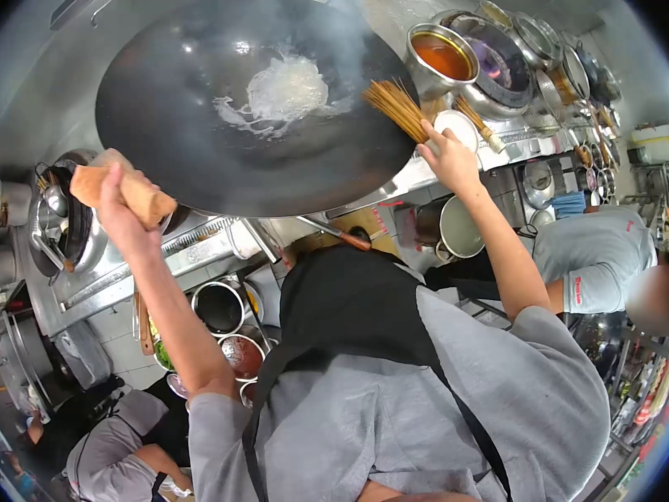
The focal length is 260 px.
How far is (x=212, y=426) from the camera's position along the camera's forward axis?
9.35 inches

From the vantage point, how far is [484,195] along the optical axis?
15.04 inches

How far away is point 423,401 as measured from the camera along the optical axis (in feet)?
0.58

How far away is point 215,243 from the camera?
741 millimetres

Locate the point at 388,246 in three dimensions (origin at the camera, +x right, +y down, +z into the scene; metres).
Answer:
(0.329, -0.029, 1.542)

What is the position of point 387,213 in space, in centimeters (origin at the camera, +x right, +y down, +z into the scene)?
(32.8, -22.9, 155.8)

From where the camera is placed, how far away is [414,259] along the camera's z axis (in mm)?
1577

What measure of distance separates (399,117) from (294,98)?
32.0 centimetres

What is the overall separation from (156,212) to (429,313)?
339 millimetres

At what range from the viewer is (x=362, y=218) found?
1534 millimetres

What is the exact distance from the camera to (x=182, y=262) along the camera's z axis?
724 mm

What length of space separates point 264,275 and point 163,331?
1.03m

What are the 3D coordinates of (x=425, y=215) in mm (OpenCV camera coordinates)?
(400, -157, 1073)

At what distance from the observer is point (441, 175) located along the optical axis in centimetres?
41.4

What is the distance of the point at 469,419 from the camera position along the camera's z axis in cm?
13.5
